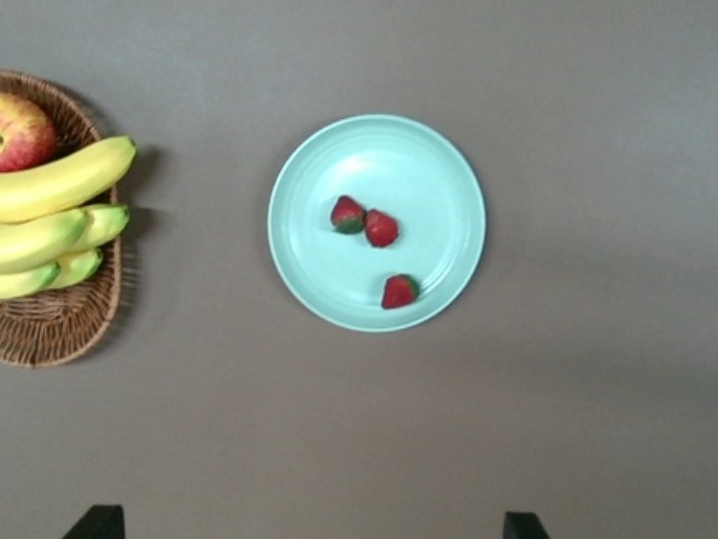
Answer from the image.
The range from the camera to the spot at 710,196 is 59.5cm.
The 3D distance between the spot at 73,52 and the spot at 357,513 comes to 53.7cm.
The camera sees the spot at 357,513 at a depth of 67.4cm.
